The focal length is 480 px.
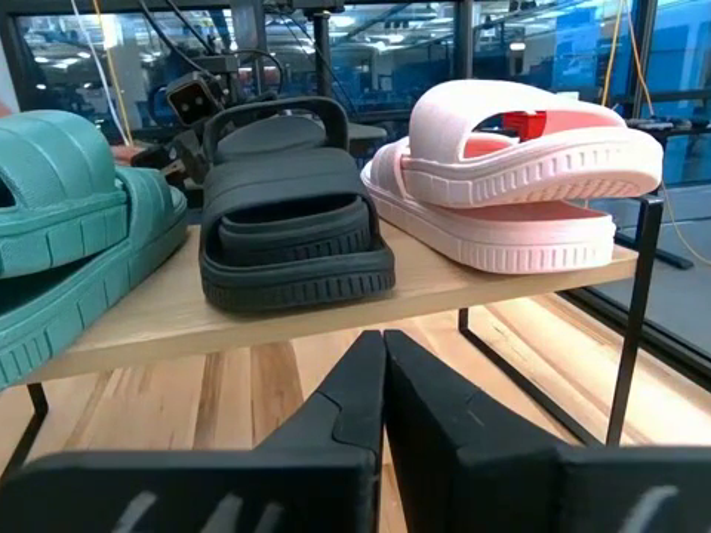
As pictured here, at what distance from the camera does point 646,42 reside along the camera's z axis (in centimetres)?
388.6

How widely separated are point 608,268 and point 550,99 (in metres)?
0.090

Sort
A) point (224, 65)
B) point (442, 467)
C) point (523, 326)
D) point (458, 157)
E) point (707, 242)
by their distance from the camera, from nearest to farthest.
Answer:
point (442, 467)
point (458, 157)
point (523, 326)
point (224, 65)
point (707, 242)

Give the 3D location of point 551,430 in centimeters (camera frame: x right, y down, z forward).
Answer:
(14.3, 12.0, 35.5)

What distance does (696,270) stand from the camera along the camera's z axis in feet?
8.901

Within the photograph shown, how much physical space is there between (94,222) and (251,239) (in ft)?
0.246

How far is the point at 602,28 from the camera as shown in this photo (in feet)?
12.944

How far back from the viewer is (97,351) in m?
0.206

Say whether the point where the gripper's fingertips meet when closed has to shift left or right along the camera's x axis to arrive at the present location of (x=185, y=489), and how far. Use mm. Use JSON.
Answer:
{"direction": "left", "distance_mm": 20}

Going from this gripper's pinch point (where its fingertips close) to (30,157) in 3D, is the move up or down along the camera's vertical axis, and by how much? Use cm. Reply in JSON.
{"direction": "up", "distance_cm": 5.9}

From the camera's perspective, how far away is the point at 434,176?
254 mm

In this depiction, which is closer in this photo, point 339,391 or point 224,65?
point 339,391

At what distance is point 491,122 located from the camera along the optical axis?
24.1 cm

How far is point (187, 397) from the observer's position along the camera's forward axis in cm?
40.1

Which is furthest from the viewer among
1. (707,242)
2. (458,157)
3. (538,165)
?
(707,242)

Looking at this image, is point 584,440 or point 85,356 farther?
point 584,440

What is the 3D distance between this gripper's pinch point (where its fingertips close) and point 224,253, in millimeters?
127

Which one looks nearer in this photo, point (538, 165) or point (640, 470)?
point (640, 470)

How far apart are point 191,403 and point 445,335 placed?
24.8 cm

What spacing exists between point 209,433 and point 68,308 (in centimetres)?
19.4

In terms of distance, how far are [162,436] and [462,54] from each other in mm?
4150

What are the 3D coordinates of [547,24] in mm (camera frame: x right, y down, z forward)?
(1549, -1962, 3927)

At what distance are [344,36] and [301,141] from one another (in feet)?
12.947

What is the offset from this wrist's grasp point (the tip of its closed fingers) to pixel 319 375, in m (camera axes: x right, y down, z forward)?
(-0.040, 0.077, 0.316)

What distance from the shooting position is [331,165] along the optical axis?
0.851 ft

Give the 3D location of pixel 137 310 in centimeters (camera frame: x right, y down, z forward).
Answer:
(-11.2, 2.2, 24.3)

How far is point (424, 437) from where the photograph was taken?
7.2 centimetres
